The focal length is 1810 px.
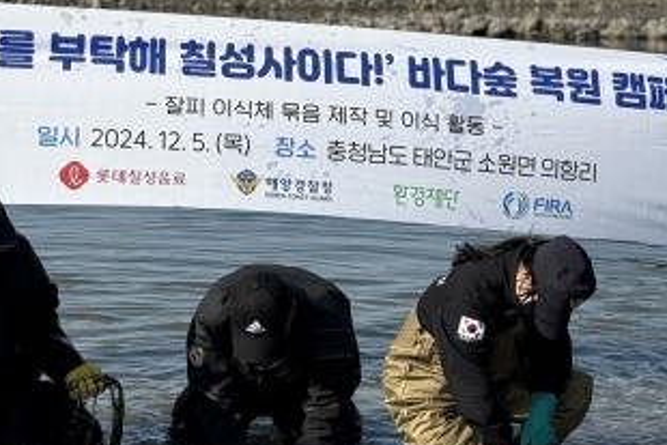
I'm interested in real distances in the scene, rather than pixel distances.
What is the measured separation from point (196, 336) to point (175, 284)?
10.7 ft

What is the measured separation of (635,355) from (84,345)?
2.63m

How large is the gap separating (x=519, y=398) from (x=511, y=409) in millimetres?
52

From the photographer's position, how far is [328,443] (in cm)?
677

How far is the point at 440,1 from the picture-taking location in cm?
3441

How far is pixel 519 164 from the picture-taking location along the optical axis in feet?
24.0

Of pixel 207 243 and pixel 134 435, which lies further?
pixel 207 243

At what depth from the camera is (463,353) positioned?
6008 mm

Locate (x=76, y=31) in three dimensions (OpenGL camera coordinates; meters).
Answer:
(-1.02, 0.76, -7.15)

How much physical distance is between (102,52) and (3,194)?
2.24ft

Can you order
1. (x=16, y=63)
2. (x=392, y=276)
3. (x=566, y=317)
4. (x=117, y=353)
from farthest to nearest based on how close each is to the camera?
1. (x=392, y=276)
2. (x=117, y=353)
3. (x=16, y=63)
4. (x=566, y=317)

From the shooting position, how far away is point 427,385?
6439 mm

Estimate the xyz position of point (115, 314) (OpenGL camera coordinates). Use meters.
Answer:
(-1.12, -0.47, -9.26)

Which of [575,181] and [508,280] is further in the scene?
[575,181]

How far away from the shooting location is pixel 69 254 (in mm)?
10755

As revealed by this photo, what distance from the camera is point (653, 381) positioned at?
8.19 meters

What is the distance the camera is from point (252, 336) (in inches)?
254

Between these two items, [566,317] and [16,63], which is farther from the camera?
[16,63]

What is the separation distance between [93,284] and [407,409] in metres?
3.77

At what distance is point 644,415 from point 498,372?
148 cm

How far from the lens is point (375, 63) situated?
23.8ft

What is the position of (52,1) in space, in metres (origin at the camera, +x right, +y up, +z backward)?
(-5.38, 4.25, -34.57)

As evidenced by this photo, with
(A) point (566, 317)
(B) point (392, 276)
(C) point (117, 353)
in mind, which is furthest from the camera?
(B) point (392, 276)
